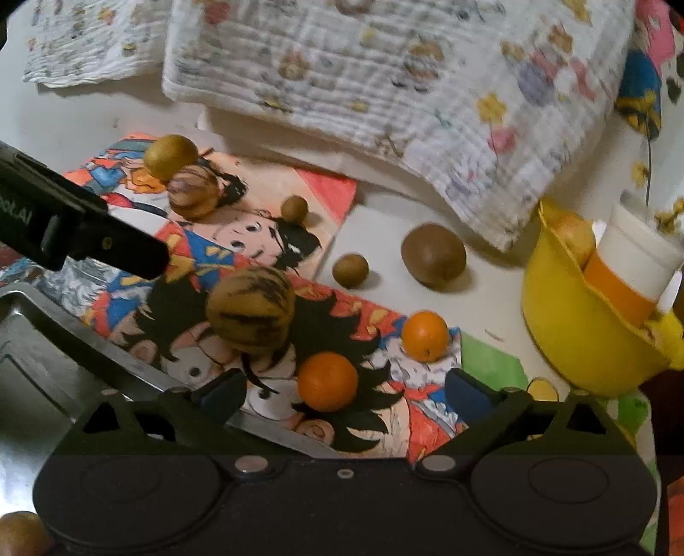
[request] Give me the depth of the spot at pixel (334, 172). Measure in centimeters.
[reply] 34.4 cm.
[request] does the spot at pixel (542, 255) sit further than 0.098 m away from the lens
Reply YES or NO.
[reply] YES.
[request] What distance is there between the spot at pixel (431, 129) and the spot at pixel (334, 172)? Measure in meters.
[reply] 0.125 m.
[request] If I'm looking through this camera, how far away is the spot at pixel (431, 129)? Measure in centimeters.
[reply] 26.1 cm.
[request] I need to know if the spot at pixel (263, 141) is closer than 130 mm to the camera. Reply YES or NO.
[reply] NO.
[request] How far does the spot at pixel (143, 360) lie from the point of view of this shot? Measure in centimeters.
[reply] 16.6 cm.
